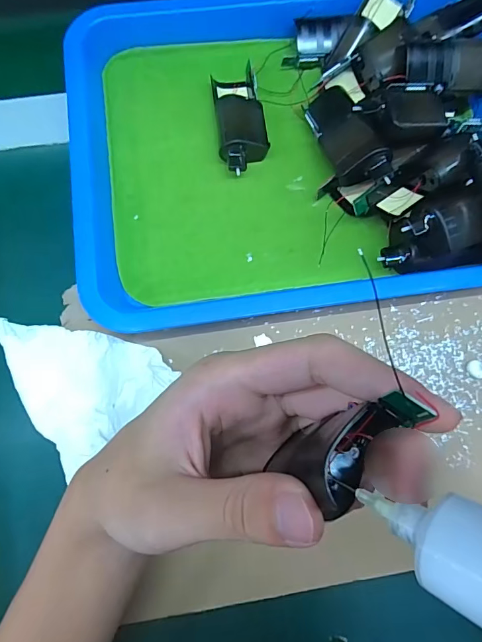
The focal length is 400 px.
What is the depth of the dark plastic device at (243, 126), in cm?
31.5
